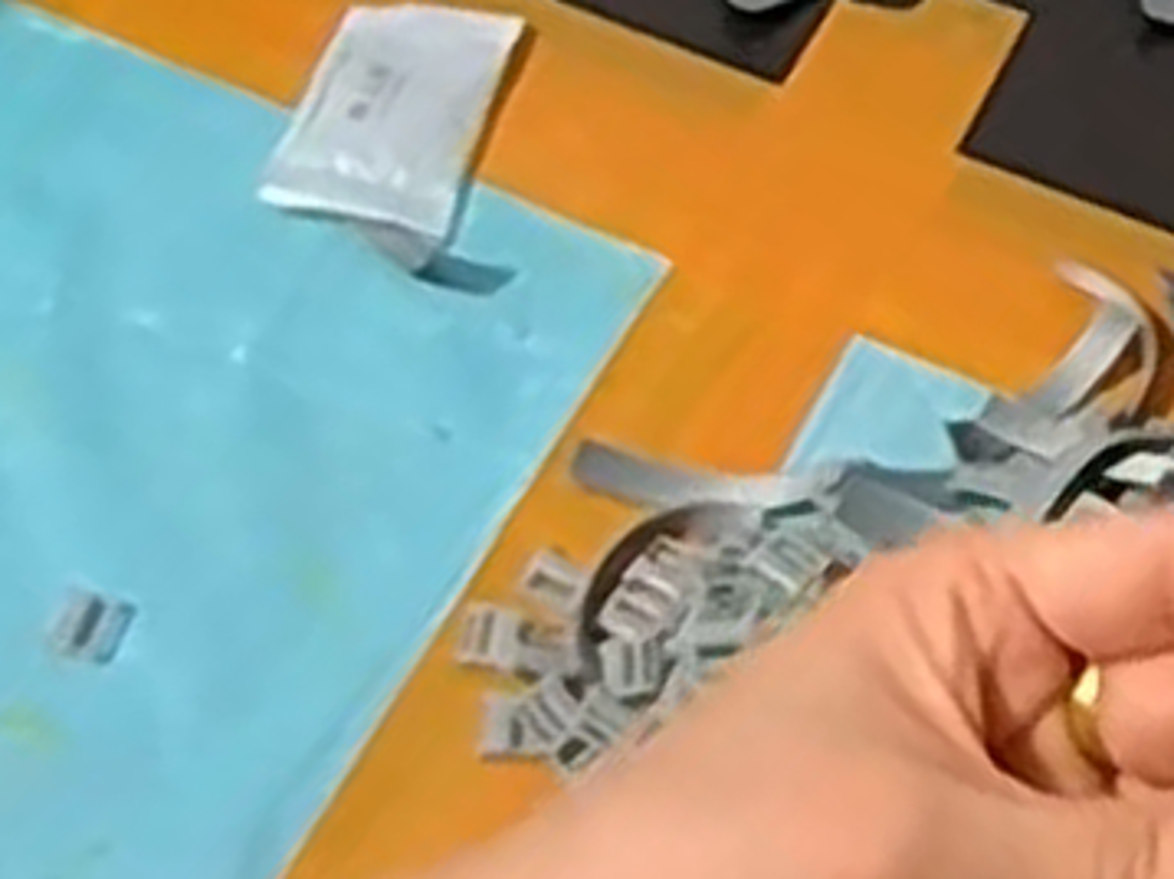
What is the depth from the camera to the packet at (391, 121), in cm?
51.5
